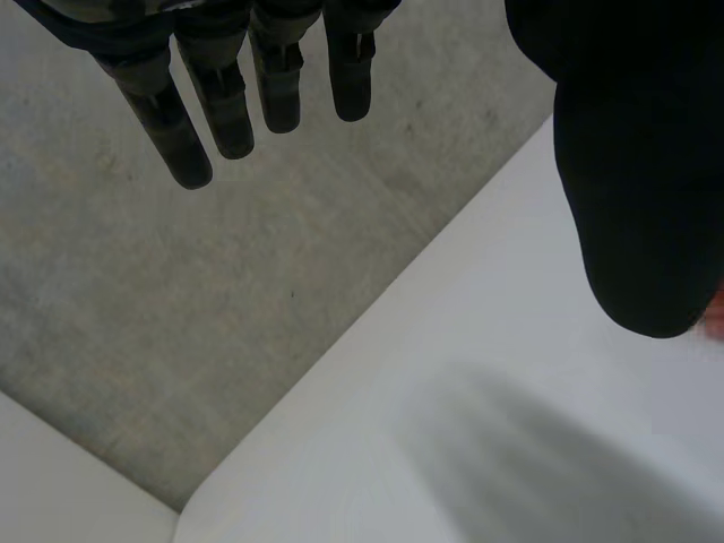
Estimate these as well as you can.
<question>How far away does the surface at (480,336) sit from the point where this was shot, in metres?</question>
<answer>It's roughly 0.402 metres from the lens.</answer>
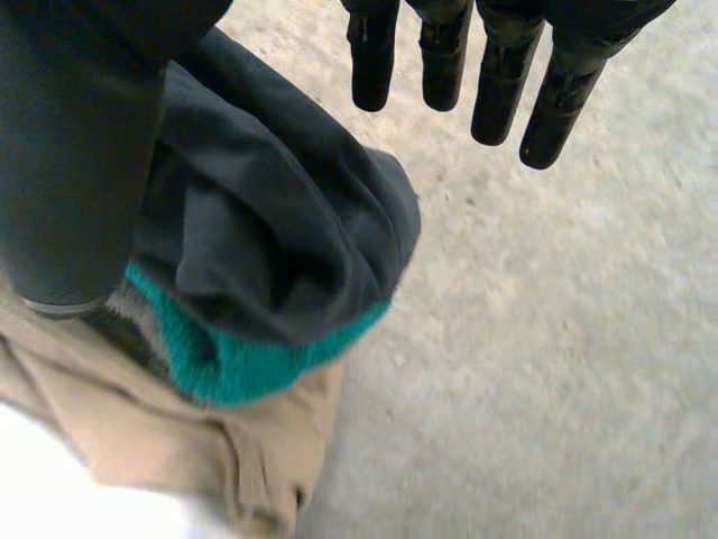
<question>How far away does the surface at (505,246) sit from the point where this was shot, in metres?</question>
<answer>It's roughly 0.623 metres from the lens.</answer>
